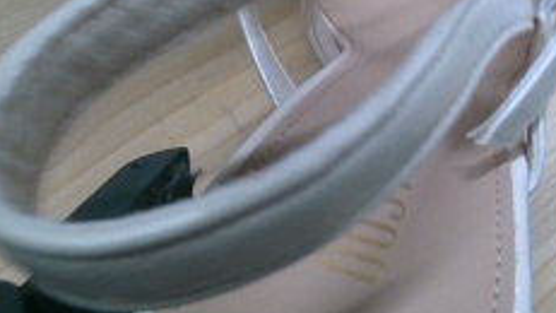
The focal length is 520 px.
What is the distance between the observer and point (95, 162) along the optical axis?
0.161 m

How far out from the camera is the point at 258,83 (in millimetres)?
171

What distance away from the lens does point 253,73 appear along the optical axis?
0.173 meters

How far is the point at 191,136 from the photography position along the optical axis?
16.3 cm

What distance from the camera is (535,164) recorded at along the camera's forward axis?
0.142 meters

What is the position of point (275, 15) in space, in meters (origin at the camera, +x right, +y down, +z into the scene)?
(0.000, -0.050, 0.185)

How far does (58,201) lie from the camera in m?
0.155

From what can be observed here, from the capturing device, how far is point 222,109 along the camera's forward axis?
0.547 ft

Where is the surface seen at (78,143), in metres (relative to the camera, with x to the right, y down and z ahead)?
(-0.060, -0.004, 0.165)

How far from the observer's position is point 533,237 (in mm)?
137

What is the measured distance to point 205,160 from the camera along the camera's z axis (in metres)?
0.158

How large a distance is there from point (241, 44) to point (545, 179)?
4.18 inches

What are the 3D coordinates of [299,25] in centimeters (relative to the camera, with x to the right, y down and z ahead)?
(0.8, -4.6, 18.1)
